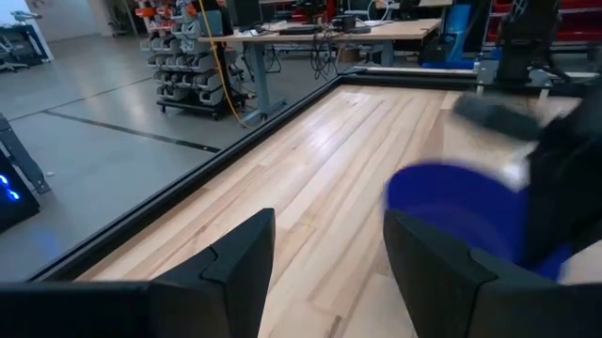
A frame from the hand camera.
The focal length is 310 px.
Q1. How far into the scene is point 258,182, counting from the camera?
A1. About 0.41 meters

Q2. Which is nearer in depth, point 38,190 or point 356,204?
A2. Point 356,204

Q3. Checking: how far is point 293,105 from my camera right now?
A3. About 0.62 meters

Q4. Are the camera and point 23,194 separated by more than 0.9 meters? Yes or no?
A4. Yes

